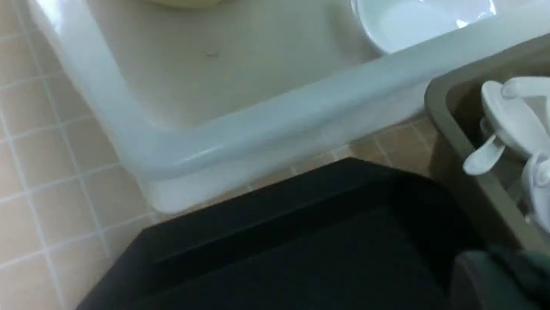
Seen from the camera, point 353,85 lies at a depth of 41.9 centimetres.
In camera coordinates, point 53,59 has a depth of 56.0 centimetres.
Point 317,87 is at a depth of 41.4 centimetres.
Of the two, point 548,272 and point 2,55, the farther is point 2,55.
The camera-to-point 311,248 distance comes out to 51.4 centimetres.
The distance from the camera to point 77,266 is 48.0 centimetres.
